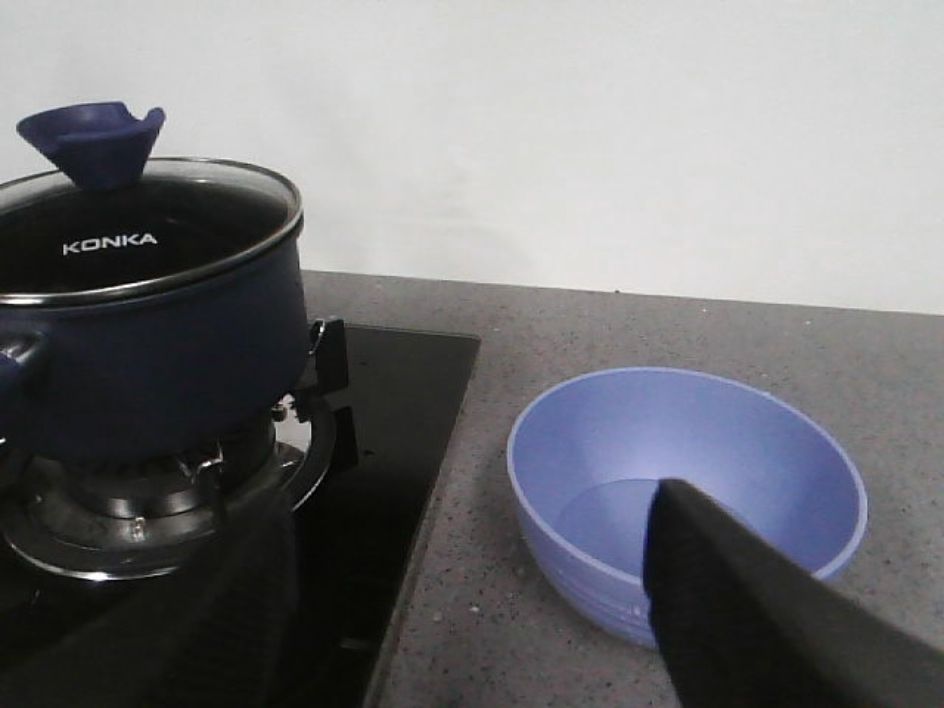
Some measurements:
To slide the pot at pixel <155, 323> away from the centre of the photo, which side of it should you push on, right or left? right
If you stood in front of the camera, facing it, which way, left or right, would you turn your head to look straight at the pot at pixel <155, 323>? right
